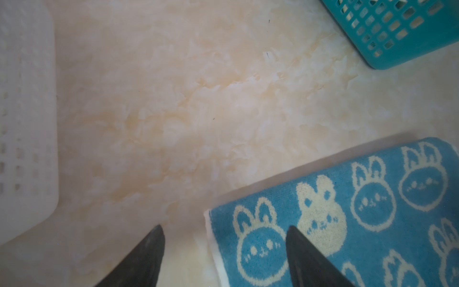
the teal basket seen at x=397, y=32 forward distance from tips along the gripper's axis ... 122 millimetres
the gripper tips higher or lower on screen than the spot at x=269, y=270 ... Higher
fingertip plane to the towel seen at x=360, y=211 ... 52 millimetres
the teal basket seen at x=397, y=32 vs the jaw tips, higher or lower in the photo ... Higher
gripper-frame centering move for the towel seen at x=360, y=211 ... Right 138 millimetres / down 41 millimetres
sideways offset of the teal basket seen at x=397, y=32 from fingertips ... Right 172 millimetres
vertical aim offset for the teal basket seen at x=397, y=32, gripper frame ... Up 107 millimetres
